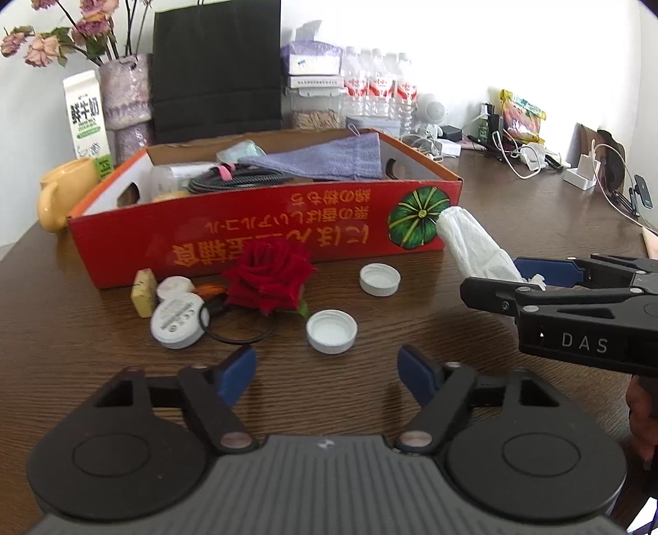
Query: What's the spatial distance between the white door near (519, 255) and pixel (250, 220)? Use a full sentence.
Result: I can't see the white door here.
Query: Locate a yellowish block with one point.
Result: (144, 292)
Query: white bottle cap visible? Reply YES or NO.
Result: YES.
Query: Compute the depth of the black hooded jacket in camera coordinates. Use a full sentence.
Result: I don't see the black hooded jacket anywhere in the frame.
